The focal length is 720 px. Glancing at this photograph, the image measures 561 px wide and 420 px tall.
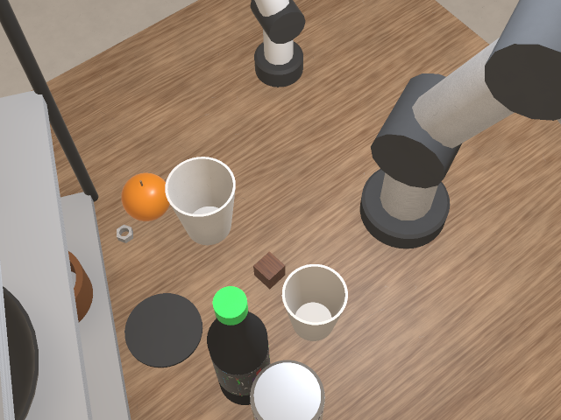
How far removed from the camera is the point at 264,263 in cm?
86.6

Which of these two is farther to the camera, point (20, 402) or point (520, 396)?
point (520, 396)

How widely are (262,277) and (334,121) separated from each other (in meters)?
0.266

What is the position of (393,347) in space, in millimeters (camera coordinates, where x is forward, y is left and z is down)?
(840, -132, 162)

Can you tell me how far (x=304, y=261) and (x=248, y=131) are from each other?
21.4 centimetres

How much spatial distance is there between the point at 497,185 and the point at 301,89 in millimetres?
305

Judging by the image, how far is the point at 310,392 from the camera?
70.5 centimetres

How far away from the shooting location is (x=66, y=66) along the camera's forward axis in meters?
2.090

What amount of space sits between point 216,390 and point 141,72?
1.611 feet

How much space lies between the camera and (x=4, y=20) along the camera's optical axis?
658 mm

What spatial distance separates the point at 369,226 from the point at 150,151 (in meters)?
0.319

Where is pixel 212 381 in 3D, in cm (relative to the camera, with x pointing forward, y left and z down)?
(82.4, 7.8, 19.7)

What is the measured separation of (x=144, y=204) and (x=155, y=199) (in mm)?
15

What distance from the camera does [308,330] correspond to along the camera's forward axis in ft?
2.609

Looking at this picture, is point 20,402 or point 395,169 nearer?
point 20,402

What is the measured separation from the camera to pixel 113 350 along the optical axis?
826 mm

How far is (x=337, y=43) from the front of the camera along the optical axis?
42.38 inches

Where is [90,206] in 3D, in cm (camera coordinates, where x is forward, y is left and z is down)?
(92.2, 24.4, -0.5)

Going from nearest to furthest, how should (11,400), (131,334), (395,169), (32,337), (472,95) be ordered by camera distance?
(11,400)
(32,337)
(472,95)
(395,169)
(131,334)

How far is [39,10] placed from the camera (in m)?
2.202

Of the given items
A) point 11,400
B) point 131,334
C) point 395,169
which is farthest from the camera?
point 131,334

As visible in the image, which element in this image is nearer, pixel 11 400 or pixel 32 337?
pixel 11 400

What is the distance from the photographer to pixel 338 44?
1076 mm
